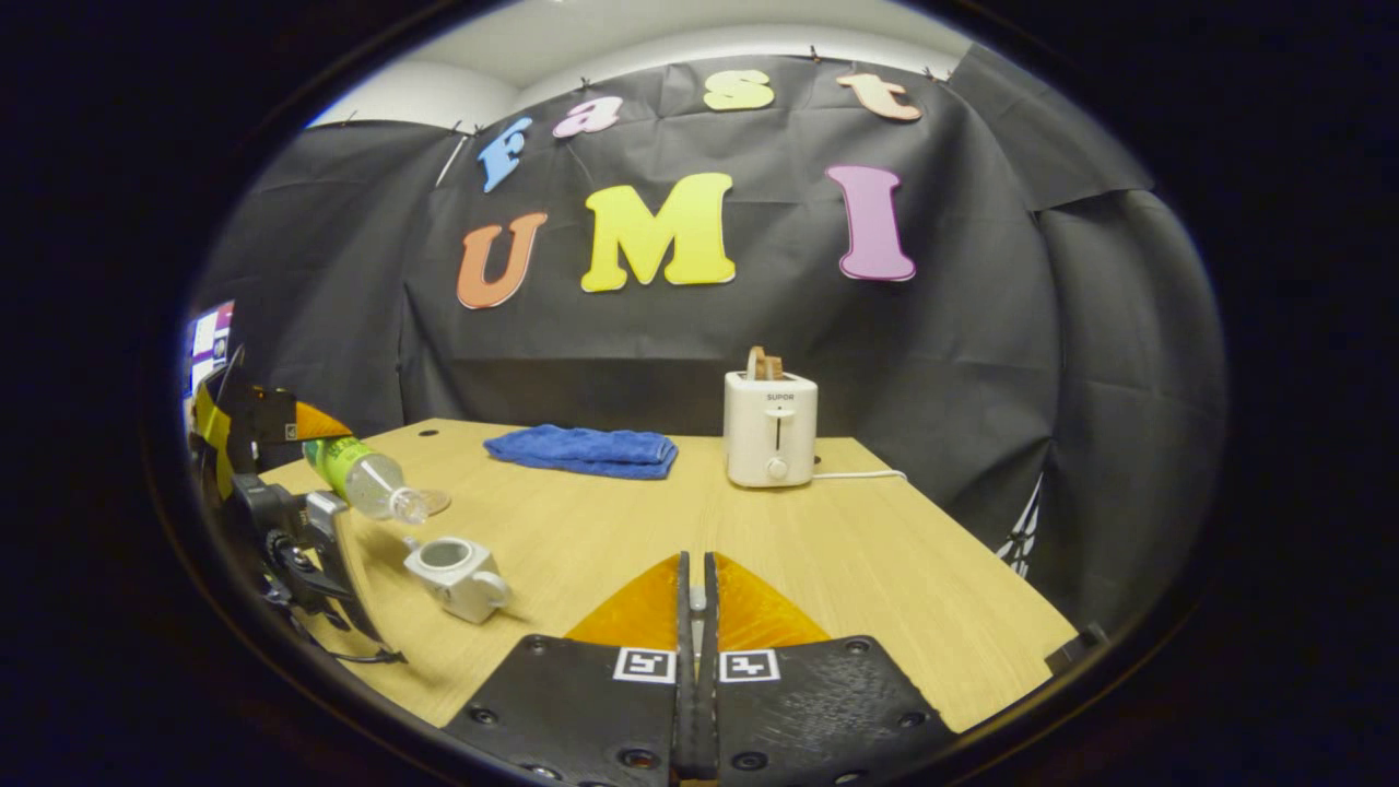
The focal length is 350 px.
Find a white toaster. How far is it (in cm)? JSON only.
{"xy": [769, 406], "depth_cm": 46.0}
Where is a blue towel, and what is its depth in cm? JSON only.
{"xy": [624, 455], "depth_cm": 56.5}
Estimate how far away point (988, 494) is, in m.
0.589
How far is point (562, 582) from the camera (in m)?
0.252
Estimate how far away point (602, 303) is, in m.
0.744
